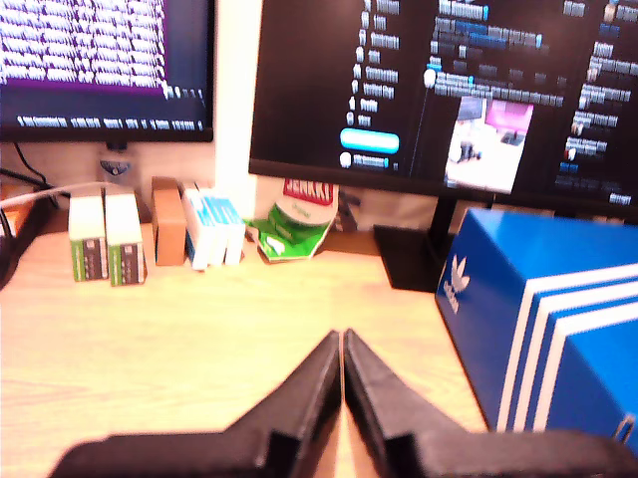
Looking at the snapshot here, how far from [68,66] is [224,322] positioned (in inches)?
11.21

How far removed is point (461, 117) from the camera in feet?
1.626

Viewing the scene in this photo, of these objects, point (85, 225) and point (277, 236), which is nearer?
point (85, 225)

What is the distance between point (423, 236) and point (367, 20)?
0.319 m

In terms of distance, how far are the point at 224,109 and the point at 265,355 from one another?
327 millimetres

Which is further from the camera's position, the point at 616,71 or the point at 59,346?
the point at 616,71

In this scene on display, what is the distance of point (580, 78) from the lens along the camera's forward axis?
489mm

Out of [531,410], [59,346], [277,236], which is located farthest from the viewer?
[277,236]

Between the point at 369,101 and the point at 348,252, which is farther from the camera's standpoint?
the point at 348,252

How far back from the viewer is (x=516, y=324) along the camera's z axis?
13.19 inches

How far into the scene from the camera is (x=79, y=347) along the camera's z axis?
37.0cm

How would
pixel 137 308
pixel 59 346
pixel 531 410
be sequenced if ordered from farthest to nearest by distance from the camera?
pixel 137 308
pixel 59 346
pixel 531 410

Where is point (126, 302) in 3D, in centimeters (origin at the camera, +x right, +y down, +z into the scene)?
(-19.6, 5.2, 43.5)

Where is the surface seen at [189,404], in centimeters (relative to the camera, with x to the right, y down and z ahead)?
(-10.3, 11.6, 33.3)

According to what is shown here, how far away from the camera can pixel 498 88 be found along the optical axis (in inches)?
19.20

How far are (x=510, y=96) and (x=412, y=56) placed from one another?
0.385 ft

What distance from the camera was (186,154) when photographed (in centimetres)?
58.6

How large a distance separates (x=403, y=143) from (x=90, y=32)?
0.329 metres

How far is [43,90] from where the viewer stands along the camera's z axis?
0.424m

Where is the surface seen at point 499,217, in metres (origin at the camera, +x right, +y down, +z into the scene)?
(0.172, -0.031, 0.458)

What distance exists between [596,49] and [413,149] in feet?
0.711

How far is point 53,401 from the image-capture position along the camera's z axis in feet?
1.040

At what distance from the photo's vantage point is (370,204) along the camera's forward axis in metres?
0.662
